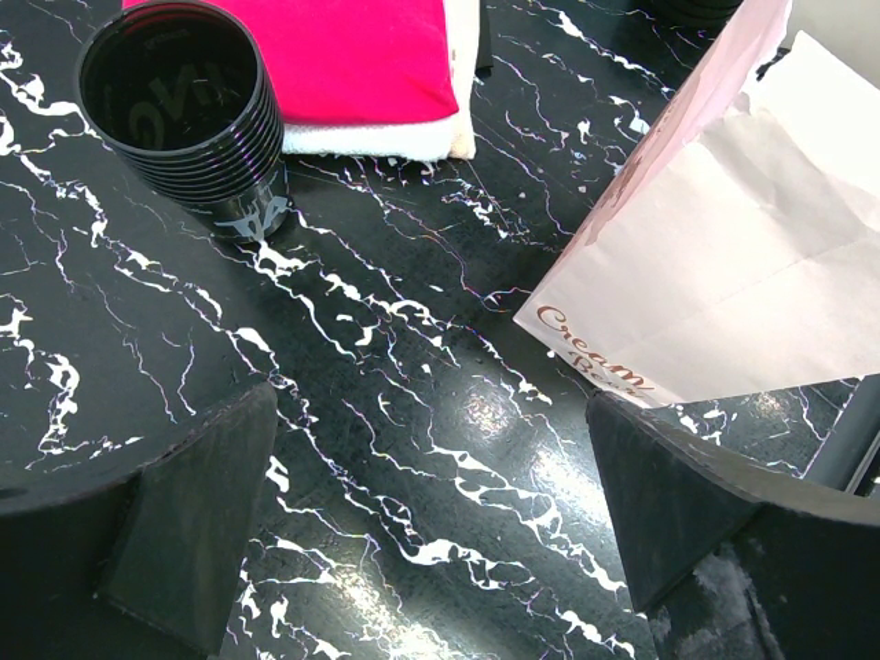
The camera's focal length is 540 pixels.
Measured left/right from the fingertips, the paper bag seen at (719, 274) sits 109 millimetres to the right.
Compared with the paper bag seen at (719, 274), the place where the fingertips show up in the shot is lower.
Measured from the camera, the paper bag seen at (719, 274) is 207 millimetres away.
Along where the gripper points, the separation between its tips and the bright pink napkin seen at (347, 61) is 298 millimetres.
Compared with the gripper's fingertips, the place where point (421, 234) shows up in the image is higher.
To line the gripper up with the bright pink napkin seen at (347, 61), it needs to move 65 millimetres to the left.
